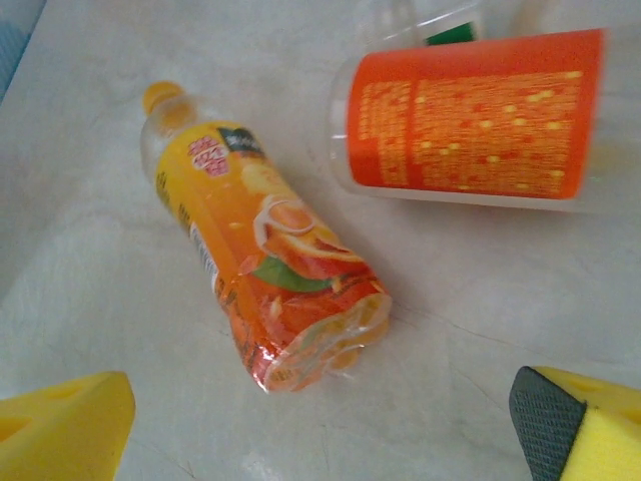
Whether the orange-sleeved container at (466, 120) is to the gripper's right. Yes or no?
yes
Tell me the along-axis distance from the gripper's tips to the orange-sleeved container at (466, 120). [centimetres] Round it. Leave out the unit.
6
